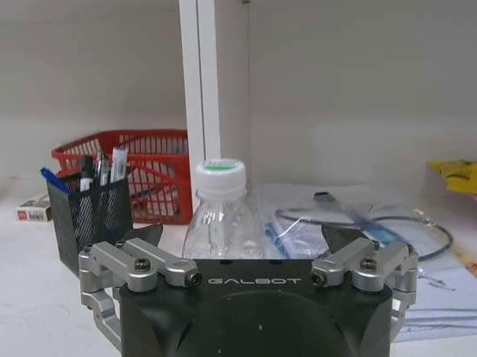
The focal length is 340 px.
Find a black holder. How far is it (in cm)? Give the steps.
Pixel: (91, 216)
Edge pixels: (55, 228), (131, 214)
Size in the image = sqrt((131 - 55)^2 + (228 - 214)^2) = 77 px
Real size ≈ 9.2 cm
Distance from the camera = focal length * real size / size in the image = 340 * 9.2 / 77 = 40.6 cm
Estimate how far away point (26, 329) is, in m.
0.32
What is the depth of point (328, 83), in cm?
57.0
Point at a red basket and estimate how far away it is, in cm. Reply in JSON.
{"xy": [160, 191], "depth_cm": 49.4}
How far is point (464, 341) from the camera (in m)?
0.29
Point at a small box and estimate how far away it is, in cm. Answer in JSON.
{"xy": [35, 209], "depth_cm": 54.0}
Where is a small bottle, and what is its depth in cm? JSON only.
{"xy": [223, 229], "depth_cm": 21.1}
